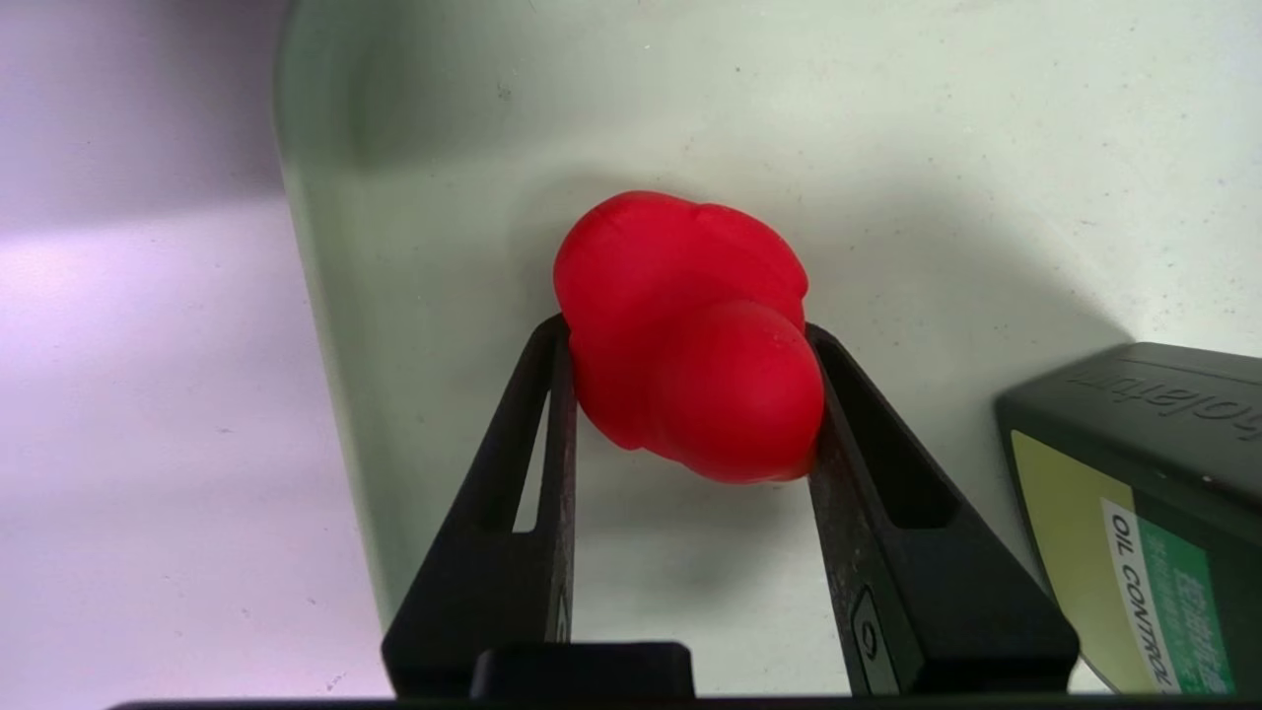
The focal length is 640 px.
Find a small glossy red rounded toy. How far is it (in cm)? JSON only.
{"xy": [676, 274], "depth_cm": 11.6}
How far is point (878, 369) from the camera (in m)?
0.12
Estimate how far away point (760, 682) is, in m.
0.14
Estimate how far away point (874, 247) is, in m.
0.12
